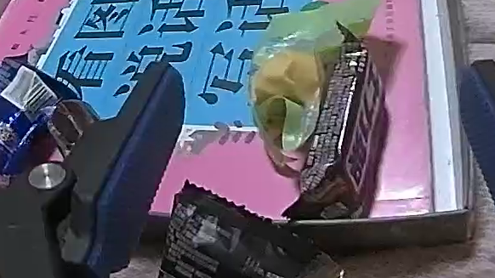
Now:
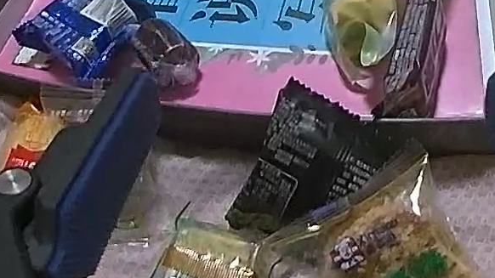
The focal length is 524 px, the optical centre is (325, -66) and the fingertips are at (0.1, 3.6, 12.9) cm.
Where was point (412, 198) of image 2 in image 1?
out of view
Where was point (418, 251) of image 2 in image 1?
out of view
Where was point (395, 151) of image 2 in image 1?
[310, 263]
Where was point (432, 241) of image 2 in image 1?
out of view
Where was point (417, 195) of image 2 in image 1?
out of view
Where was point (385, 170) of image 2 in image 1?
out of view
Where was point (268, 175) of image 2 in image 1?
out of view
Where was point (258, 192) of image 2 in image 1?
out of view
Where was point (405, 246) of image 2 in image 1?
out of view
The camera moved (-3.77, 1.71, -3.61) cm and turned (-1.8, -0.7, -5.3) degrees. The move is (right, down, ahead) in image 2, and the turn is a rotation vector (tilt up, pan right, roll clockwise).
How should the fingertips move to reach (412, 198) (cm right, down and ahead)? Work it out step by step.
Same point in image 1: out of view, so can't triangulate
Estimated depth ~ 15.8 cm
Right of the camera ~ 2.9 cm
Down from the camera ~ 8.9 cm
From the fingertips = (right, down, depth) - fingertips = (2.9, 8.9, 15.8) - (0.1, 3.6, 12.9) = (2.8, 5.3, 2.9) cm
If I closed now, would that point be between the fingertips? no
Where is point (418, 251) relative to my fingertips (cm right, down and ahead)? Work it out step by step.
Same point in image 1: out of view, so can't triangulate
Estimated depth ~ 14.5 cm
Right of the camera ~ 3.0 cm
Down from the camera ~ 10.3 cm
From the fingertips = (right, down, depth) - fingertips = (3.0, 10.3, 14.5) - (0.1, 3.6, 12.9) = (2.9, 6.7, 1.6) cm
If I closed now, would that point be between the fingertips? no
